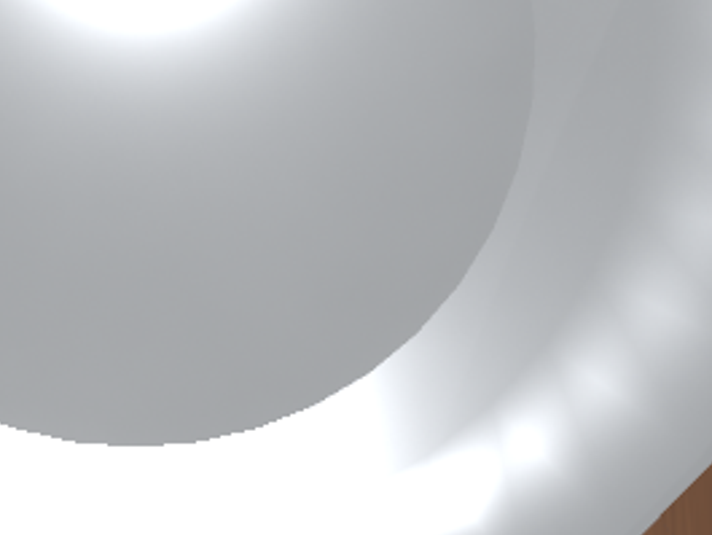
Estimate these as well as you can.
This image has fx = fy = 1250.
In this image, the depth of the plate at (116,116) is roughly 22.0 cm.
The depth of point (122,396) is 23.9 cm.
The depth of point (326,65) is 22.3 cm.
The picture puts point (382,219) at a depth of 23.5 cm.
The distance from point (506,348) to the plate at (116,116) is 8.6 cm.
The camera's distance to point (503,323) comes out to 24.2 cm.
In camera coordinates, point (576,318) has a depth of 24.1 cm.
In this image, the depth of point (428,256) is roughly 23.9 cm.
